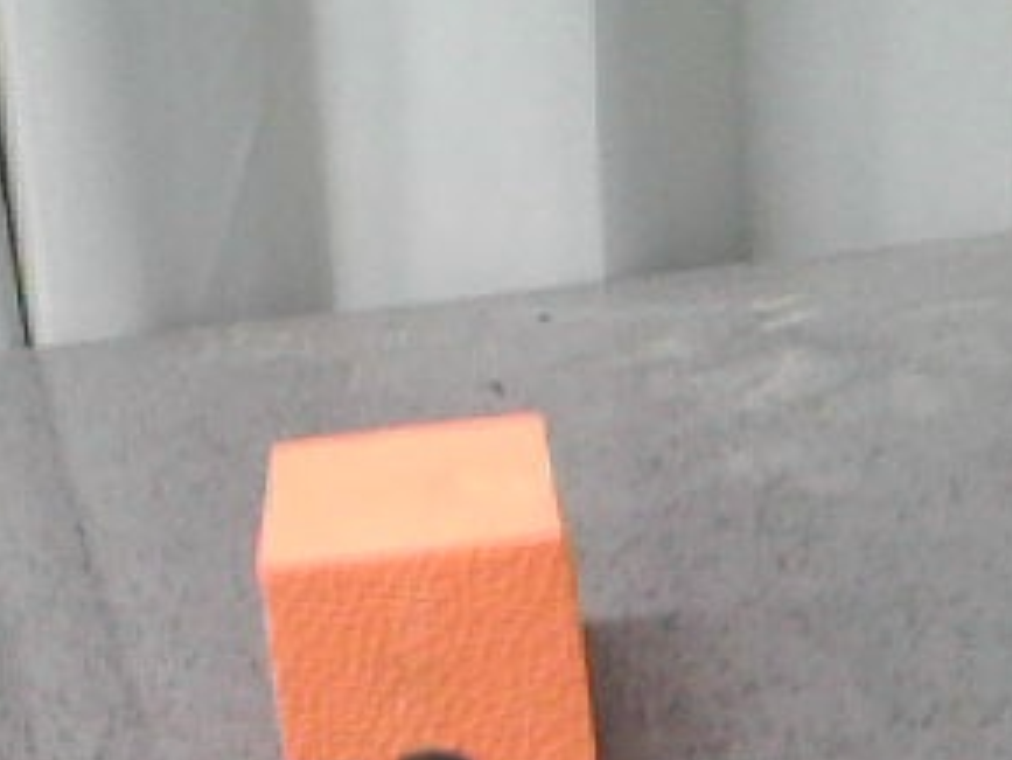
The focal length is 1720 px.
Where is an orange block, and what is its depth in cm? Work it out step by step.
Position in the image: (414, 565)
Opposite edges: (270, 645), (576, 610)
Size in the image = √((576 - 270)² + (645 - 610)²) = 308 px
True size ≈ 5.7 cm
Depth = focal length × true size / size in the image = 1720 × 5.7 / 308 = 31.8 cm
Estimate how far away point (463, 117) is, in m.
0.659
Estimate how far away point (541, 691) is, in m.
0.324
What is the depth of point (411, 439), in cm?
36.7
